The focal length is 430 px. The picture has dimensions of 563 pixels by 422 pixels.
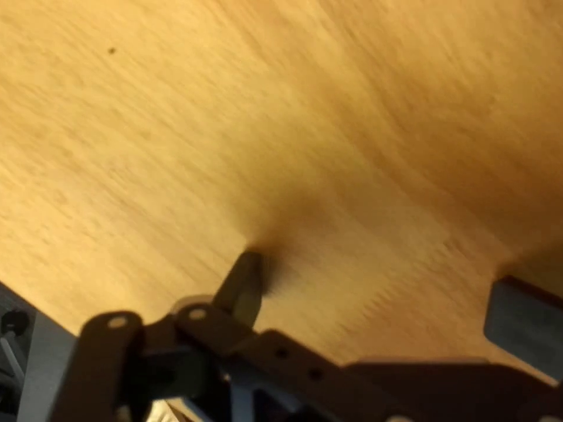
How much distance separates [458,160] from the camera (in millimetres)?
121

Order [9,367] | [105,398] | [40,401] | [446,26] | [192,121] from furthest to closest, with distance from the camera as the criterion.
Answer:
[9,367], [40,401], [192,121], [446,26], [105,398]

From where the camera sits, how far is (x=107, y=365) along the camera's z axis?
9.2 centimetres

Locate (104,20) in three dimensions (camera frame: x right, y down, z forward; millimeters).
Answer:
(-51, -55, 125)

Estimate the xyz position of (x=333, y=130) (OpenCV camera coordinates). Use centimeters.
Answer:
(1.5, -2.3, 12.4)

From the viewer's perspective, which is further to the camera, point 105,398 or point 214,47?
point 214,47

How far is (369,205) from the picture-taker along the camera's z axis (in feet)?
0.43

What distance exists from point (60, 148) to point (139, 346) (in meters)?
0.08

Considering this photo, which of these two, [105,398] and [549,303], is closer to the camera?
[105,398]

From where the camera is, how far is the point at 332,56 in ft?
0.38

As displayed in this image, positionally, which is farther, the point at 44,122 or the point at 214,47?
the point at 44,122

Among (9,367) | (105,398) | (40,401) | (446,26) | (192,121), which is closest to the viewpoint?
(105,398)

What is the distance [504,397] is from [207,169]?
0.10m

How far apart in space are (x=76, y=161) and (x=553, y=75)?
144 mm

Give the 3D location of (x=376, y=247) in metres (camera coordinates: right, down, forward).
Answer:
(0.030, 0.012, 0.138)

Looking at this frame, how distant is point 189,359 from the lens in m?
0.11

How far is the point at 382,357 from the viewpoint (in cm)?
15.6

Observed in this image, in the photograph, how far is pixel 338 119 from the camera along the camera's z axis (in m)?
0.12

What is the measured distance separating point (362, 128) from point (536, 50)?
46 mm

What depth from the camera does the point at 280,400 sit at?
8.3cm

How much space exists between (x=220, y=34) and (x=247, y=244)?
0.07m

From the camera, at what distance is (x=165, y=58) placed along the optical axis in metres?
0.13

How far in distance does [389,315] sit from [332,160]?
0.06 meters
